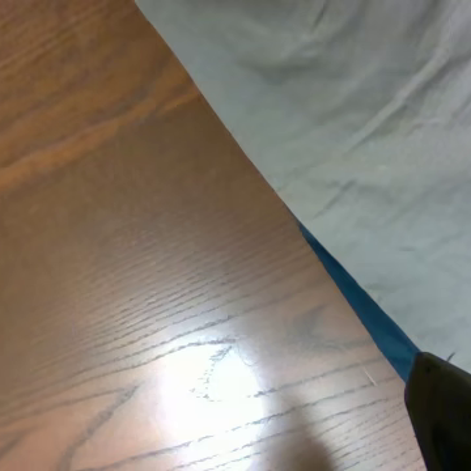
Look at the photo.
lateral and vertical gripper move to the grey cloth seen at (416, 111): right 152 mm, then up 27 mm
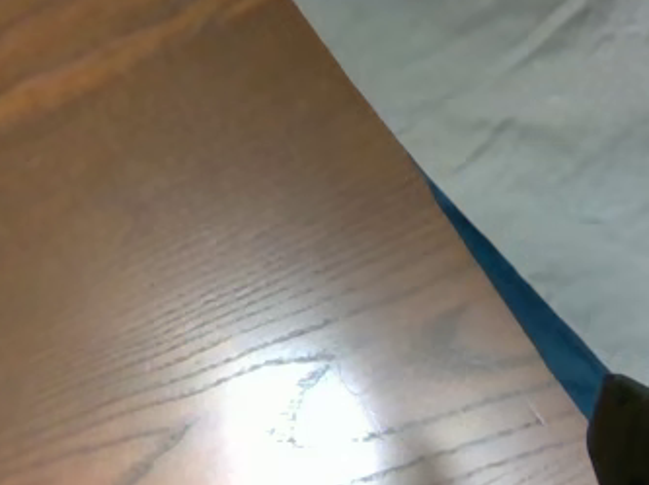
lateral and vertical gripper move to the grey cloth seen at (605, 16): right 152 mm, then up 27 mm
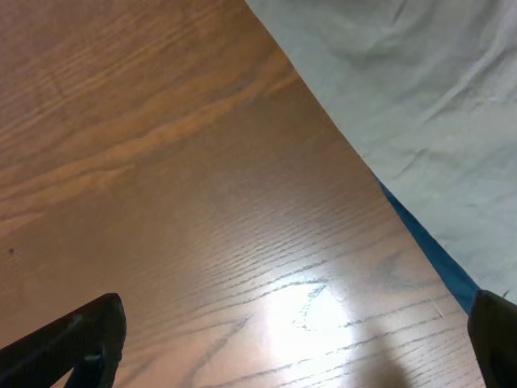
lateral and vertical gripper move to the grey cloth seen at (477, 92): right 152 mm, then up 27 mm
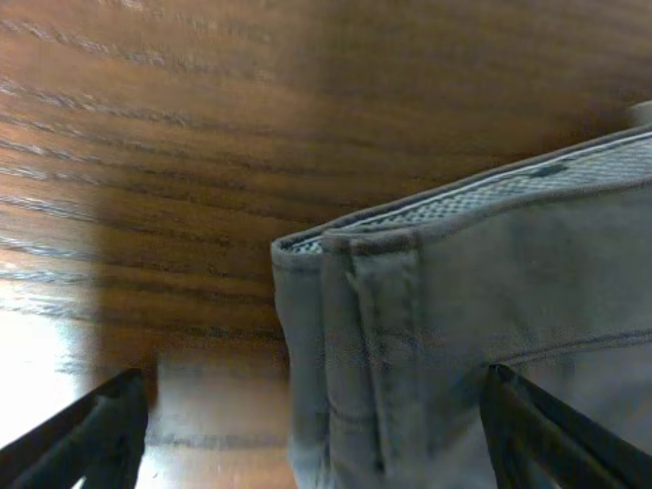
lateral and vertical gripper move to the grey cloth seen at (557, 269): right 61 mm, then up 20 mm
